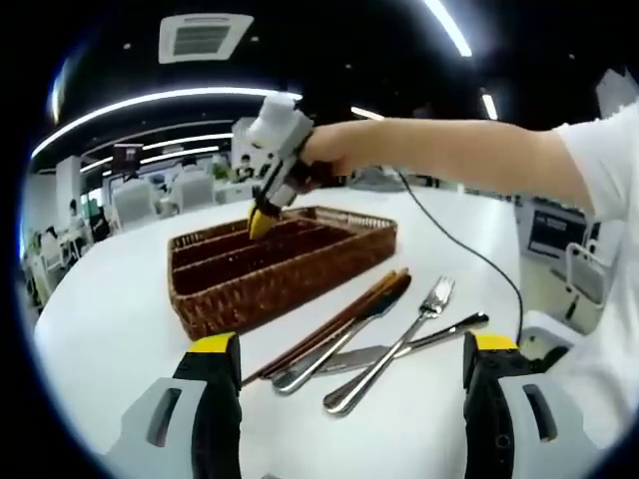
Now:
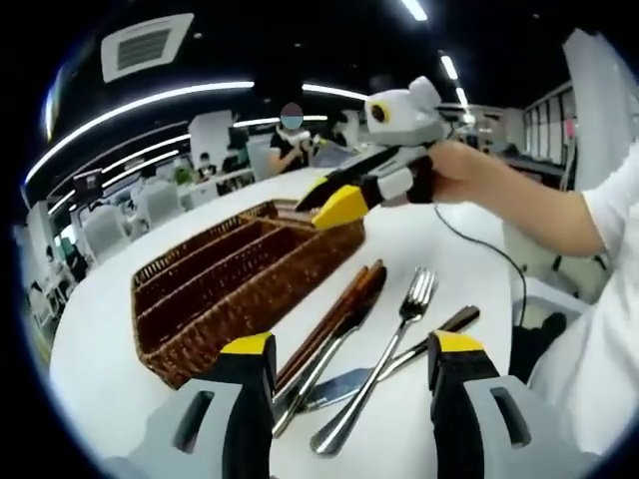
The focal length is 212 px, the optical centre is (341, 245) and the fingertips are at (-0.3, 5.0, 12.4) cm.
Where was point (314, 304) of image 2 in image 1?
[344, 292]
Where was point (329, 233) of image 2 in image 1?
[370, 237]
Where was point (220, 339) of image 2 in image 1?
[254, 302]
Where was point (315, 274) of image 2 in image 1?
[348, 269]
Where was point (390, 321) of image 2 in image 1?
[410, 315]
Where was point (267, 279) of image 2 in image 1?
[309, 261]
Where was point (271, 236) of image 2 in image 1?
[313, 231]
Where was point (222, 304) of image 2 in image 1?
[267, 271]
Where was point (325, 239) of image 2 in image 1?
[364, 243]
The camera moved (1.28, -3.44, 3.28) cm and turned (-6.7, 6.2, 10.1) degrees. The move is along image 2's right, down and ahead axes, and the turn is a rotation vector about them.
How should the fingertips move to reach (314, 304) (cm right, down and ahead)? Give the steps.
In image 1: (344, 292)
Lens distortion: small
Corrected for the turn = (344, 292) rotated by (6.7, -6.2, -10.1) degrees = (327, 267)
Shift in y = 267 - 304 = -37 px
Pixels from centre = 267 - 245 = 22 px
Depth = (focal length * move down - pixels from centre * move ahead) / shift = (212 * (-3.44) - 22 * 3.28) / (-37) = (-729.28 - 72.16) / (-37) = -801.44 / (-37) = 21.7 cm
Right of the camera ~ -2.9 cm
Down from the camera ~ 6.3 cm
From the fingertips = (right, down, depth) - fingertips = (-2.9, 6.3, 21.7) - (-0.3, 5.0, 12.4) = (-2.6, 1.3, 9.3) cm
Between the fingers? no
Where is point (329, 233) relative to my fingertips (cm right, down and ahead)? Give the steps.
In image 1: (370, 237)
Lens distortion: small
Corrected for the turn = (370, 237) rotated by (6.7, -6.2, -10.1) degrees = (343, 209)
Shift in y = 209 - 233 = -24 px
Pixels from centre = 209 - 245 = -36 px
Depth = (focal length * move down - pixels from centre * move ahead) / shift = (212 * (-3.44) - (-36) * 3.28) / (-24) = (-729.28 - (-118.08)) / (-24) = -611.2 / (-24) = 25.5 cm
Right of the camera = (x - centre x) * depth / focal length = (329 - 341) * 25.5 / 212 = -1.4 cm
Down from the camera = (y - centre y) * depth / focal length = (233 - 245) * 25.5 / 212 = -1.4 cm
From the fingertips = (right, down, depth) - fingertips = (-1.4, -1.4, 25.5) - (-0.3, 5.0, 12.4) = (-1.1, -6.4, 13.1) cm
Between the fingers? no
